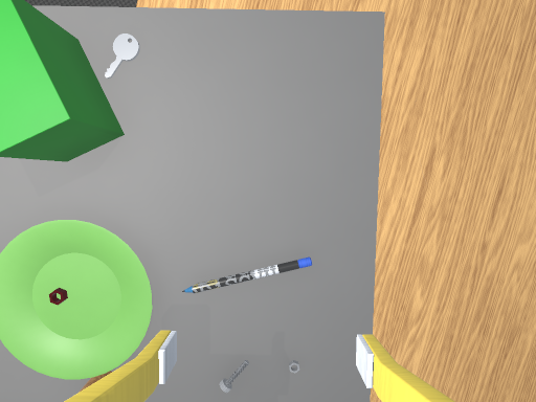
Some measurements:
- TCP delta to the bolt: 39 millimetres to the left, 120 millimetres down, 166 millimetres forward
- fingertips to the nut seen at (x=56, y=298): 261 millimetres
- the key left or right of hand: Left
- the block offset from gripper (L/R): 146 millimetres to the left
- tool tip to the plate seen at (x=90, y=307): 242 millimetres
